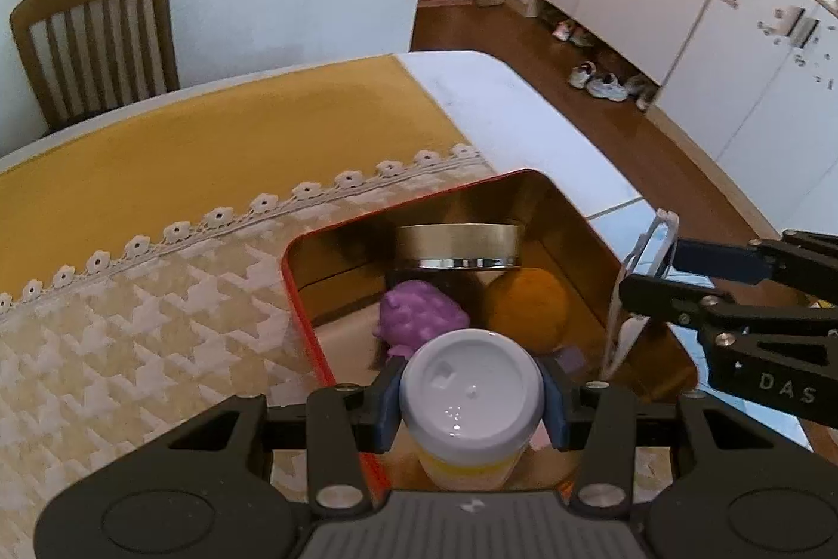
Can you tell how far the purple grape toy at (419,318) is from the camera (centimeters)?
22.8 centimeters
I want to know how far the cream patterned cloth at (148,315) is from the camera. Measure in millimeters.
237 millimeters
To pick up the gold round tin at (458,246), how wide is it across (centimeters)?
2.4 centimeters
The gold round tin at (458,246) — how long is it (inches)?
2.7 inches
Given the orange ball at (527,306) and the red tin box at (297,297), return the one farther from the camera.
the orange ball
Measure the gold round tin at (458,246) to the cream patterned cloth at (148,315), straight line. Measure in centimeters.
21.1 centimeters
